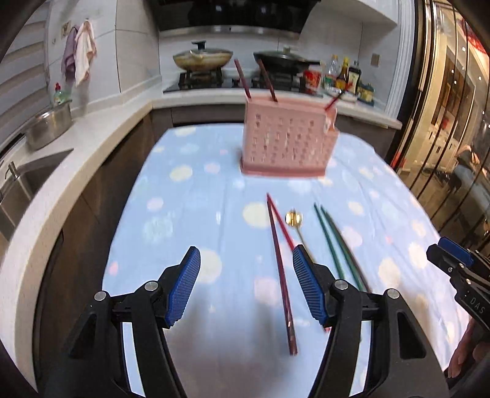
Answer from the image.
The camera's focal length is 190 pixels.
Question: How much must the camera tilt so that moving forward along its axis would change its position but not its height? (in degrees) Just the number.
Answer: 44

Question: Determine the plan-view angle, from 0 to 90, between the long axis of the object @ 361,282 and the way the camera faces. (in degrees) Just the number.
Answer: 18

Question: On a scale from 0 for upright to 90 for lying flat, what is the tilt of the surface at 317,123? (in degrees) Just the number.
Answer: 2

